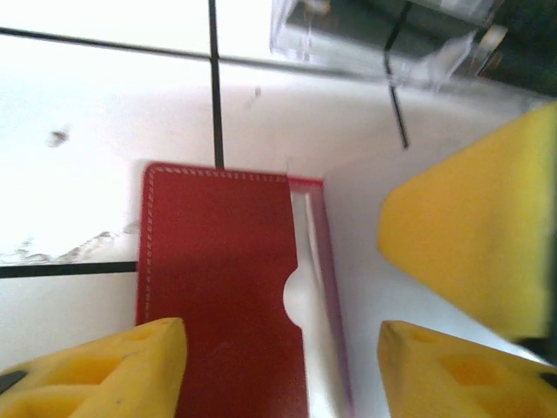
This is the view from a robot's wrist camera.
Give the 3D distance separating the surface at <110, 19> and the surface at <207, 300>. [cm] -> 13.6
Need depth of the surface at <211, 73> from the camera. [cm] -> 16.3
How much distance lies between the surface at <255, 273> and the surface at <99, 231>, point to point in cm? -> 5.9
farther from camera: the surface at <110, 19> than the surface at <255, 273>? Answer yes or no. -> yes
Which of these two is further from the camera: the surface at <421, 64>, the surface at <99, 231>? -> surface at <421, 64>
